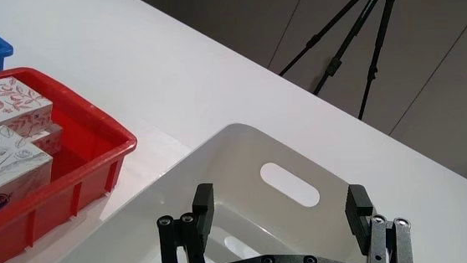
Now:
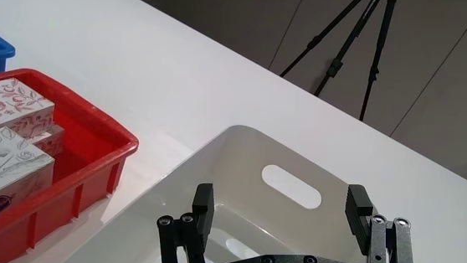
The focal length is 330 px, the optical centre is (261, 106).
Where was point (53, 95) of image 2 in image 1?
[52, 94]
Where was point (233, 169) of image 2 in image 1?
[232, 168]
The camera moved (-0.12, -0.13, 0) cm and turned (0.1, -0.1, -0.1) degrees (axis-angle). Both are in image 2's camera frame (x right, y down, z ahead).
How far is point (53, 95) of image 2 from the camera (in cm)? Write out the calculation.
In image 1: (52, 94)
Lens distortion: small
With the camera's turn undone = (52, 94) rotated by (-0.1, 0.1, 0.1) degrees = (53, 94)
Disparity in y = 94 - 95 = -1 px, too small to triangulate
Depth by eye ~ 42.0 cm
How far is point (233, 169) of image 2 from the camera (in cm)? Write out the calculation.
In image 1: (232, 168)
Lens distortion: small
With the camera's turn undone = (232, 168) rotated by (-0.1, 0.1, 0.1) degrees = (232, 169)
Disparity in x = 232 - 233 = -1 px, too small to triangulate
Depth by eye ~ 46.3 cm
